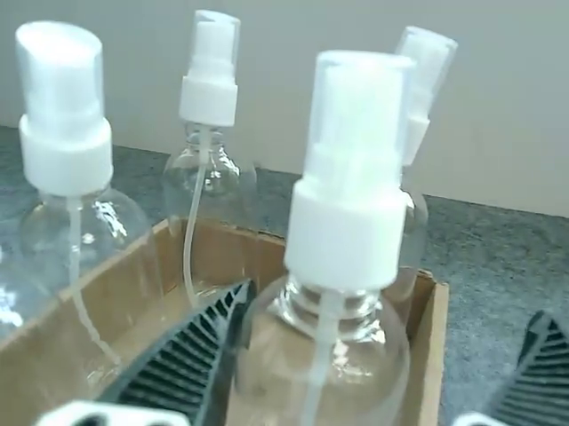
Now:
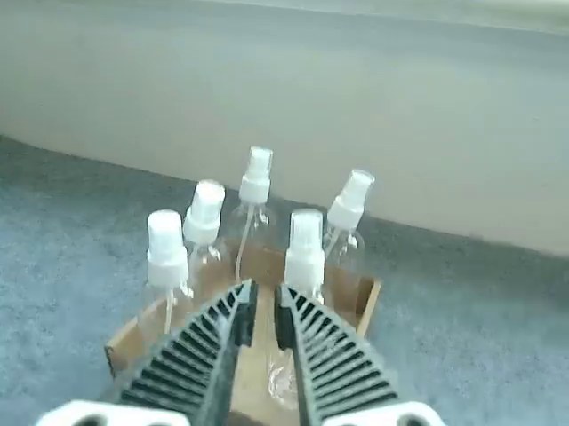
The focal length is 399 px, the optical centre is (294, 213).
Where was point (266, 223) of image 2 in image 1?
[234, 172]
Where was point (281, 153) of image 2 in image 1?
[269, 103]
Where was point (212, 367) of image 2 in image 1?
on the gripper
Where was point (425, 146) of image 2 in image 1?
[482, 80]
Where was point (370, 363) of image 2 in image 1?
on the gripper
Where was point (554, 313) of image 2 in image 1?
out of view
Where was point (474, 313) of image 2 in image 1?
out of view
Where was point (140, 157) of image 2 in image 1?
hidden
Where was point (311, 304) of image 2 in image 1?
on the gripper
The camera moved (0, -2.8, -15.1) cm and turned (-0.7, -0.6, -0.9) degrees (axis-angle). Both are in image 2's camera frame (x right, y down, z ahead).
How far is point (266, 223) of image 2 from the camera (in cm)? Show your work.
In image 1: (234, 172)
Lens distortion: small
Without the rotation = (234, 172) rotated by (0.7, 0.6, 0.9) degrees = (239, 166)
Shift in y = 166 - 223 = -57 px
Pixels from centre = 166 - 213 = -47 px
Depth = (focal length * move down - pixels from centre * move ahead) / shift = (399 * (-2.8) - (-47) * (-15.1)) / (-57) = (-1117.2 - 709.7) / (-57) = -1826.9 / (-57) = 32.1 cm
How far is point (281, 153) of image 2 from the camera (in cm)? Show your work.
In image 1: (269, 103)
Lens distortion: small
Without the rotation = (269, 103) rotated by (0.7, 0.6, 0.9) degrees = (275, 97)
Shift in y = 97 - 153 = -56 px
Pixels from centre = 97 - 213 = -116 px
Depth = (focal length * move down - pixels from centre * move ahead) / shift = (399 * (-2.8) - (-116) * (-15.1)) / (-56) = (-1117.2 - 1751.6) / (-56) = -2868.8 / (-56) = 51.2 cm
